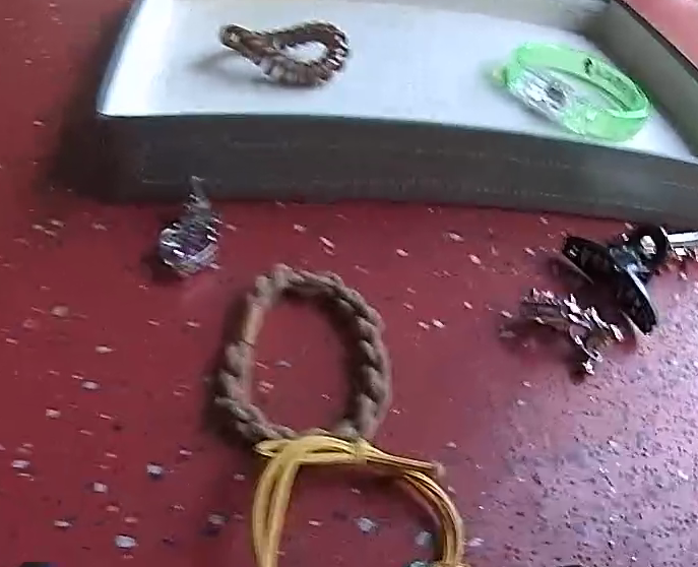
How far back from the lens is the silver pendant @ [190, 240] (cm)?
19.2

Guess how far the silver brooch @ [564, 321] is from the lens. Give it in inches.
7.3

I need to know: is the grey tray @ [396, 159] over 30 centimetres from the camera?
no

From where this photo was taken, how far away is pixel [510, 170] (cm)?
21.7

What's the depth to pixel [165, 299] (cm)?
18.3

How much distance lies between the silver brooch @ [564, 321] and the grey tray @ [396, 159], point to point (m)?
0.076

